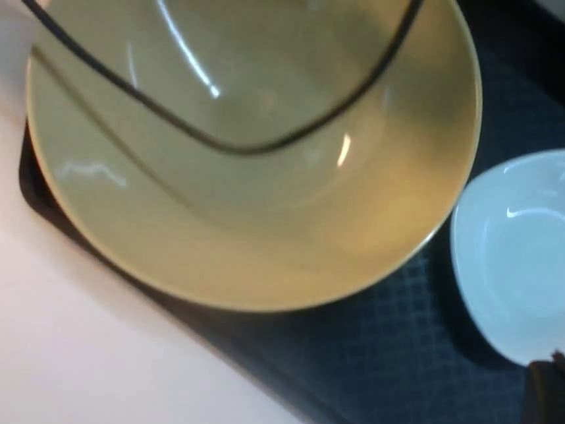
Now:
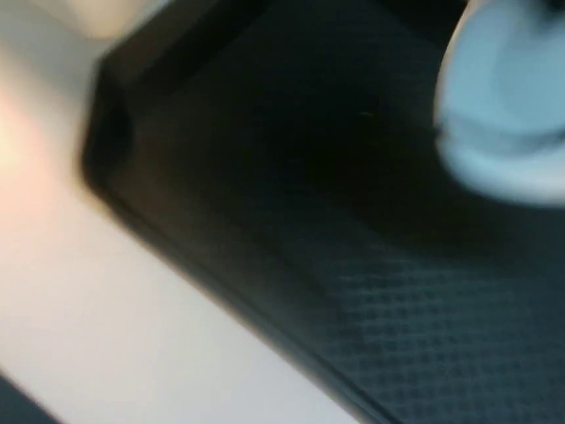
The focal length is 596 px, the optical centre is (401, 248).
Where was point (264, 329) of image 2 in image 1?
[230, 352]
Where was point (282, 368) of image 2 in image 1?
[253, 395]
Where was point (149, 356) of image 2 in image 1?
[105, 387]
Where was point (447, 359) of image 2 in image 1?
[435, 376]
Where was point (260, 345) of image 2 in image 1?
[227, 370]
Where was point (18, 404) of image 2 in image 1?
out of view
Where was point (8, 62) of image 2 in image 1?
out of view
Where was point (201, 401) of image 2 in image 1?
out of view
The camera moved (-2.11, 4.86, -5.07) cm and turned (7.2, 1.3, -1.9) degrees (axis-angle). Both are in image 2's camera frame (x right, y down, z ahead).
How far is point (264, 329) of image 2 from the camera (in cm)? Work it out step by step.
Same point in image 1: (230, 352)
Lens distortion: small
Corrected for the turn = (230, 352) rotated by (-7.2, -1.3, 1.9) degrees = (205, 426)
Disparity in y = 426 - 329 = 97 px
Pixels from centre = 426 - 248 = 178 px
Depth = (focal length * move down - pixels from centre * move ahead) / disparity = (596 * 4.86 - 178 * (-5.07)) / 97 = (2896.56 - (-902.46)) / 97 = 3799.02 / 97 = 39.2 cm
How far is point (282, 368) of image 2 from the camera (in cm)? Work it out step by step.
Same point in image 1: (253, 395)
Lens distortion: small
Corrected for the turn = (253, 395) rotated by (-7.2, -1.3, 1.9) degrees = (226, 473)
Disparity in y = 473 - 368 = 105 px
Pixels from centre = 473 - 248 = 225 px
Depth = (focal length * move down - pixels from centre * move ahead) / disparity = (596 * 4.86 - 225 * (-5.07)) / 105 = (2896.56 - (-1140.75)) / 105 = 4037.31 / 105 = 38.5 cm
